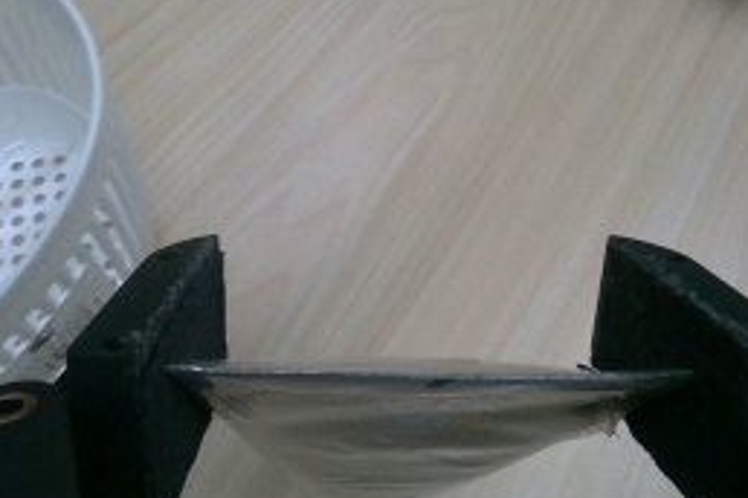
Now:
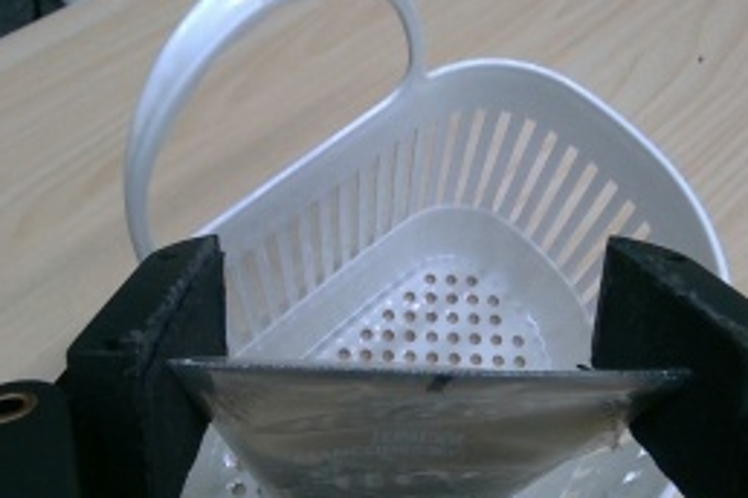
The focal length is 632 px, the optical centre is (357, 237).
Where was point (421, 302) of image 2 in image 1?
[7, 190]
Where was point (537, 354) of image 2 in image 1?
[125, 214]
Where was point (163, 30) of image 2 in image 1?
out of view
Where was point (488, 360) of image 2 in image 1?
[77, 230]
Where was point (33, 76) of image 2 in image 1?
out of view
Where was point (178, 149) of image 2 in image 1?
out of view
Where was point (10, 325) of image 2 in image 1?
out of view
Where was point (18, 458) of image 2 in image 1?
on the gripper
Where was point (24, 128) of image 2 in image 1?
out of view
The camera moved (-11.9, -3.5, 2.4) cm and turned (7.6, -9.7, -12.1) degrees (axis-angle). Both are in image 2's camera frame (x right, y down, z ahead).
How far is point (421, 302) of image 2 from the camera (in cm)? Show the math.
Same point in image 1: (7, 190)
Lens distortion: small
Corrected for the turn = (7, 190) rotated by (-7.6, 9.7, 12.1) degrees = (145, 218)
Shift in x = 145 - 421 = -276 px
Pixels from centre = 145 - 357 = -212 px
Depth = (focal length * move right - pixels from centre * move ahead) / shift = (632 * (-11.9) - (-212) * 2.4) / (-276) = (-7520.8 - (-508.8)) / (-276) = -7012 / (-276) = 25.4 cm
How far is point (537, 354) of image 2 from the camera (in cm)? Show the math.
Same point in image 1: (125, 214)
Lens distortion: small
Corrected for the turn = (125, 214) rotated by (-7.6, 9.7, 12.1) degrees = (241, 262)
Shift in x = 241 - 537 = -296 px
Pixels from centre = 241 - 357 = -116 px
Depth = (focal length * move right - pixels from centre * move ahead) / shift = (632 * (-11.9) - (-116) * 2.4) / (-296) = (-7520.8 - (-278.4)) / (-296) = -7242.4 / (-296) = 24.5 cm
